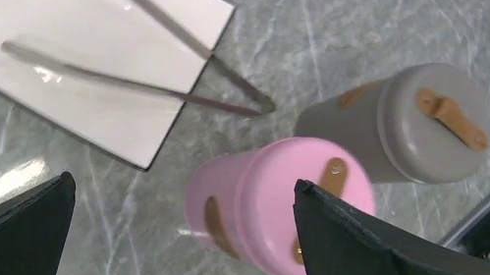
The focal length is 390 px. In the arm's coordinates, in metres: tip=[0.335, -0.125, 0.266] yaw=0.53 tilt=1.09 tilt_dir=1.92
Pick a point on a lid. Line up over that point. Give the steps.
Lid: at (425, 149)
Where the gripper would land: (111, 200)
Error right in the picture ≈ 0.237 m
Error up in the picture ≈ 0.042 m
Picture right, in the arm's axes = (cos(yaw), sin(yaw)) = (cos(0.53), sin(0.53)) = (0.863, 0.506)
Picture up, in the arm's axes = (-sin(yaw), cos(yaw)) = (-0.506, 0.863)
Move = error right · picture right + error up · picture up = 0.237 · (0.863, 0.506) + 0.042 · (-0.506, 0.863) = (0.183, 0.156) m
New position = tip + move = (0.335, -0.125) + (0.183, 0.156) = (0.518, 0.031) m
Distance to move = √(0.183² + 0.156²) = 0.240 m
Lined up already (within 0.02 m)? 0.240 ≥ 0.02, so no
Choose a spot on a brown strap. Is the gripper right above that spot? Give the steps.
Brown strap: at (442, 108)
Where the gripper would land: (111, 200)
Error right in the picture ≈ 0.242 m
Error up in the picture ≈ 0.075 m
Picture right, in the arm's axes = (cos(yaw), sin(yaw)) = (cos(0.53), sin(0.53)) = (0.863, 0.506)
Picture up, in the arm's axes = (-sin(yaw), cos(yaw)) = (-0.506, 0.863)
Move = error right · picture right + error up · picture up = 0.242 · (0.863, 0.506) + 0.075 · (-0.506, 0.863) = (0.171, 0.187) m
New position = tip + move = (0.335, -0.125) + (0.171, 0.187) = (0.506, 0.062) m
Distance to move = √(0.171² + 0.187²) = 0.253 m
Lined up (within 0.02 m)? 0.253 ≥ 0.02, so no
